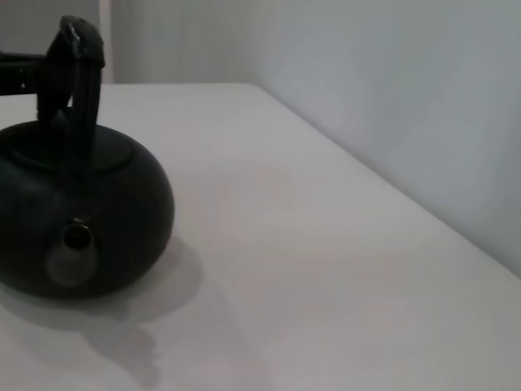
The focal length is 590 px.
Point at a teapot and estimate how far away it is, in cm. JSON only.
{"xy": [62, 215], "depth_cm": 31.1}
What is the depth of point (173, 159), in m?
0.57
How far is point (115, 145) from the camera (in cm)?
34.3
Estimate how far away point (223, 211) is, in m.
0.49
